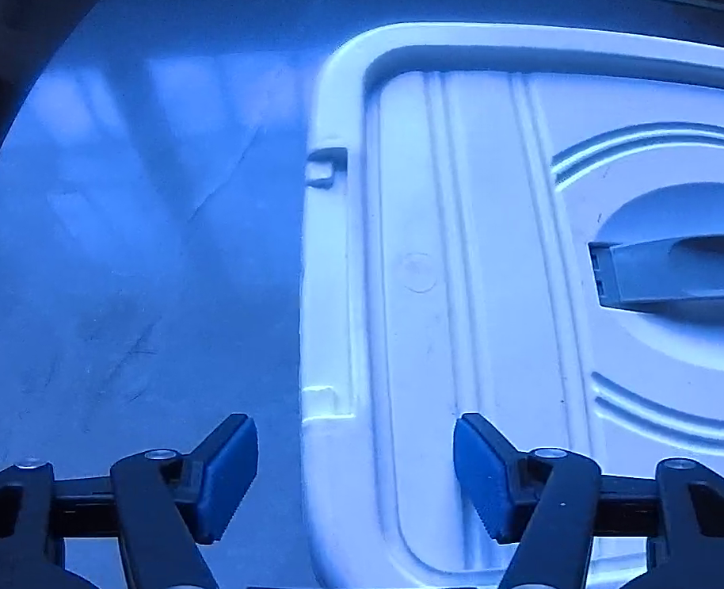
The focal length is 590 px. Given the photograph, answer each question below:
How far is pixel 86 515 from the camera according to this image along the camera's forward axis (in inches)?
3.45

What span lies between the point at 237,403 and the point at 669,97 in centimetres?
28.4

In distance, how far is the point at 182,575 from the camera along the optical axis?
6.7 centimetres

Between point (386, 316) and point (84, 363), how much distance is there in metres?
0.257

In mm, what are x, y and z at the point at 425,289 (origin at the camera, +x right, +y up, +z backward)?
(20, 1, -184)

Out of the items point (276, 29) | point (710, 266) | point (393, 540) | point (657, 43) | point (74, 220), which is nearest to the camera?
point (393, 540)

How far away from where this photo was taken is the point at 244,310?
371mm

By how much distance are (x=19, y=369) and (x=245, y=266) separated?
17.1 centimetres

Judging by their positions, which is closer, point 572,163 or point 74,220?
point 572,163

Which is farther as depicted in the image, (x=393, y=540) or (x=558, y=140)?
(x=558, y=140)

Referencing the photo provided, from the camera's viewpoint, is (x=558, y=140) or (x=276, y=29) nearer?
(x=558, y=140)

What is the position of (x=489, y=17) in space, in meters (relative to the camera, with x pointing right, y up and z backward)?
(0.114, 0.246, -0.482)

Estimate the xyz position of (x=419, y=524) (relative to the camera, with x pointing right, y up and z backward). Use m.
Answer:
(0.016, -0.063, -0.155)

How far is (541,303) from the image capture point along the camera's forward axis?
0.184 meters

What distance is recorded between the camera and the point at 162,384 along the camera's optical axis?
34.9cm

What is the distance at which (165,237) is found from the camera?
1.281 ft

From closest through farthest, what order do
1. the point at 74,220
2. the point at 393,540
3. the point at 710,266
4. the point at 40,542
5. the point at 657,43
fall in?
1. the point at 40,542
2. the point at 393,540
3. the point at 710,266
4. the point at 657,43
5. the point at 74,220

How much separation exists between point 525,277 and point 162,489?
0.135 metres

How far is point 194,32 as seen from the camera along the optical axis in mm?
471

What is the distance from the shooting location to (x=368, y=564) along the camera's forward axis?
0.148 meters

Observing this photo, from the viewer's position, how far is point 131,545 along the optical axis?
2.86 inches

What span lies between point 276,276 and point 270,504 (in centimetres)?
14.3

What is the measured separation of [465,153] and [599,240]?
0.185 feet
